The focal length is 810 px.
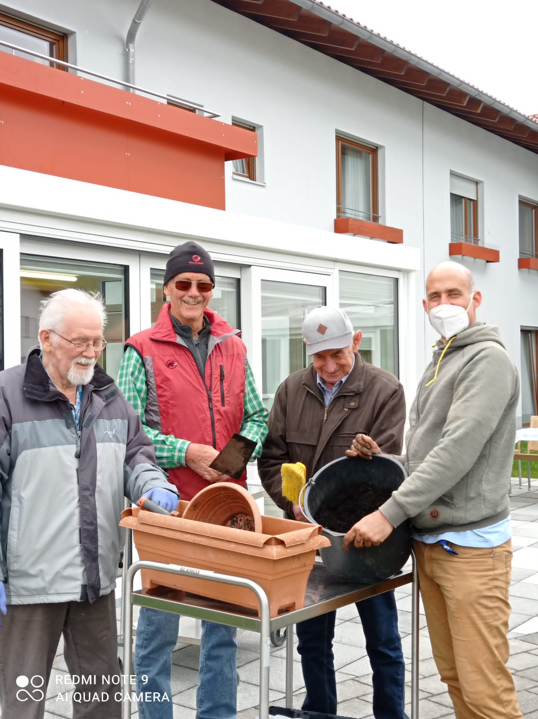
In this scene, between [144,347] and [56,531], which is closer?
[56,531]

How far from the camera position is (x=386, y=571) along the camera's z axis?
255 centimetres

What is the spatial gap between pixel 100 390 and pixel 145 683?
1.11m

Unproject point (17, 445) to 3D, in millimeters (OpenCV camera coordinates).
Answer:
(-803, 275, 2569)

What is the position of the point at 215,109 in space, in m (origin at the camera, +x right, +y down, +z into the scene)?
(-0.68, -3.17, 10.22)

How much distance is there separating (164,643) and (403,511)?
1128mm

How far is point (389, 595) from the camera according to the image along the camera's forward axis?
3.14 meters

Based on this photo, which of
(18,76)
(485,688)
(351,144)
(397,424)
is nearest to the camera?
(485,688)

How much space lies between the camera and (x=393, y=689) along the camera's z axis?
3.05 m

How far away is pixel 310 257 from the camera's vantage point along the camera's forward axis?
21.9 feet

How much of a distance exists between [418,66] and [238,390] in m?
10.4

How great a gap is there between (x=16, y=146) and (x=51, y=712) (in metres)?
3.41

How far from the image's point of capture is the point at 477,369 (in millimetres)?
2474

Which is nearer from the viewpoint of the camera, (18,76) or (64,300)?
(64,300)

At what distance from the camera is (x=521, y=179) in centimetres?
1730

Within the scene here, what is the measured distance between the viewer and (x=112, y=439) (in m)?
2.77

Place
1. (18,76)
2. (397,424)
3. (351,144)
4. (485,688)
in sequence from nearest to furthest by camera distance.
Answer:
(485,688) → (397,424) → (18,76) → (351,144)

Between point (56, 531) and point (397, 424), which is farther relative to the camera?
point (397, 424)

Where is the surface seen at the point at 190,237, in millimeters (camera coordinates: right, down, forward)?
(-542, -842, 5556)

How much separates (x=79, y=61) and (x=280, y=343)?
4.11 meters

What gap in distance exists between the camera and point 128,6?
909 centimetres

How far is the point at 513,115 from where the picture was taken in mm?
15050

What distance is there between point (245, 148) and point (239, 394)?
409 centimetres
